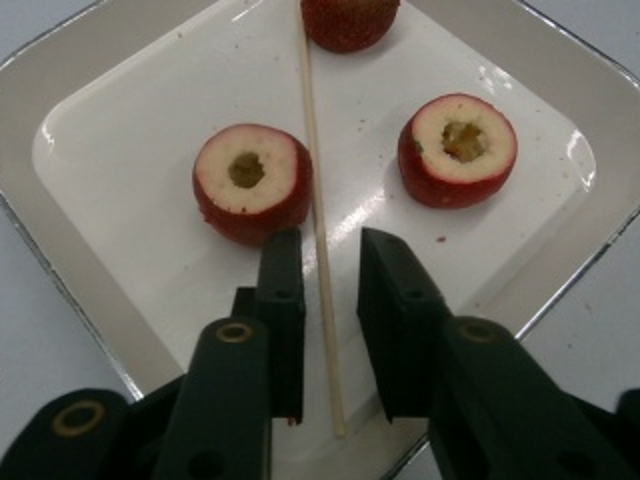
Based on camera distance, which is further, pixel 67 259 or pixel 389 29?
pixel 389 29

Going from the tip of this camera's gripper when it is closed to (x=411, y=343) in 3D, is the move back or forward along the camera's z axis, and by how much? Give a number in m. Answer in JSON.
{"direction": "back", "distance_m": 0.043}

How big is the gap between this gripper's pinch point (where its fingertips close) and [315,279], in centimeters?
0.5

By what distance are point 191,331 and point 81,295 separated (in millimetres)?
28

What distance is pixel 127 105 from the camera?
0.135 m

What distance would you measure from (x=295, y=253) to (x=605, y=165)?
102 mm

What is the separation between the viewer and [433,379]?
73 millimetres

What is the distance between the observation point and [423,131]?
0.114 m

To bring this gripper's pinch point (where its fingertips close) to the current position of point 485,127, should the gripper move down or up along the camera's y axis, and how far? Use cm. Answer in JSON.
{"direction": "up", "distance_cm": 3.7}

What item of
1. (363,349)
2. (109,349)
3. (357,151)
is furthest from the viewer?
(357,151)

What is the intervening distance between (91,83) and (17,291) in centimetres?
7.0

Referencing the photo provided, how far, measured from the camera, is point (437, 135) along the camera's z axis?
11.4 centimetres

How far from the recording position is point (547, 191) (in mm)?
131

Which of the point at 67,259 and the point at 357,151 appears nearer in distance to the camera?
the point at 67,259

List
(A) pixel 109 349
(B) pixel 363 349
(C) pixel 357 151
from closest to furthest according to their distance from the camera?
(A) pixel 109 349, (B) pixel 363 349, (C) pixel 357 151

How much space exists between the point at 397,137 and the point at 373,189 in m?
0.020

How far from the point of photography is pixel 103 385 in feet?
0.350

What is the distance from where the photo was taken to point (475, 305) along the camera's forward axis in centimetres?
11.7

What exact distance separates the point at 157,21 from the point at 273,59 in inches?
1.62

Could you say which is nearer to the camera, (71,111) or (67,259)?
(67,259)

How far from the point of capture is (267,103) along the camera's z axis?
13.7 centimetres

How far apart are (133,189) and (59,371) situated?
53mm

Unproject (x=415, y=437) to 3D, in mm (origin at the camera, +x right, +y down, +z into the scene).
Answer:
(22, 47, 104)

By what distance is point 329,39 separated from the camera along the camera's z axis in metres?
0.139

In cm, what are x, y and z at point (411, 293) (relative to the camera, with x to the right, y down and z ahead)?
(1.5, 0.9, 7.5)

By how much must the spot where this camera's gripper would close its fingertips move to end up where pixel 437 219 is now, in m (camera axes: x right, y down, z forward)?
(0.032, -0.013, 0.011)

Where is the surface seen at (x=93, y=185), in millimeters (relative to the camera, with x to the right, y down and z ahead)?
(-68, -16, 124)
